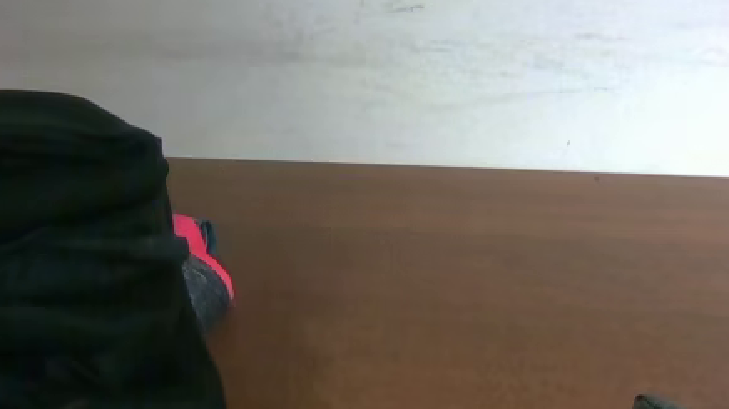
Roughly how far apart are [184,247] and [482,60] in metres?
0.398

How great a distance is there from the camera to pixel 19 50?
0.616 meters

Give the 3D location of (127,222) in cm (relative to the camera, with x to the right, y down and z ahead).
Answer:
(-11.2, 0.9, 25.7)

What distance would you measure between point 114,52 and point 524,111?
0.453 metres

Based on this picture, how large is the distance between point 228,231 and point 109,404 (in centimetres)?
29.0

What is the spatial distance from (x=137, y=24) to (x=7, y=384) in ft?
1.586

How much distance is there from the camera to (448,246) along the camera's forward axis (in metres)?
0.470

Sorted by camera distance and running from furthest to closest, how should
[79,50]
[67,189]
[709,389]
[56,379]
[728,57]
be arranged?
[79,50]
[728,57]
[709,389]
[67,189]
[56,379]

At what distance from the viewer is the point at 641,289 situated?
1.345 feet

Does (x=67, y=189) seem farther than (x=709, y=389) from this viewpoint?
No

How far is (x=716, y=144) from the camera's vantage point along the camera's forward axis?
582 mm

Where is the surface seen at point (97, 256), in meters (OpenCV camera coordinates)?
(-0.118, 0.023, 0.238)

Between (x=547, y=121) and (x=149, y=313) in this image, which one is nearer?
(x=149, y=313)

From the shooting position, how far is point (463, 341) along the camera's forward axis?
1.182 feet

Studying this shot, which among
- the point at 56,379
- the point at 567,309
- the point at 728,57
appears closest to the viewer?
the point at 56,379

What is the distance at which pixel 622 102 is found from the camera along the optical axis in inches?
22.60

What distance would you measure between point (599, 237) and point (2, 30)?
661mm

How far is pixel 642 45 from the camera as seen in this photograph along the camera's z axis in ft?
1.796

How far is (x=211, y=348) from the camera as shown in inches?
14.01

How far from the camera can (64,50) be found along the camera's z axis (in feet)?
2.007

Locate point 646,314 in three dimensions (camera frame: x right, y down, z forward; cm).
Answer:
(20.2, 7.9, 38.3)

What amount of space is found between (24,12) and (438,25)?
0.446 m

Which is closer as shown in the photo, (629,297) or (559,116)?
(629,297)
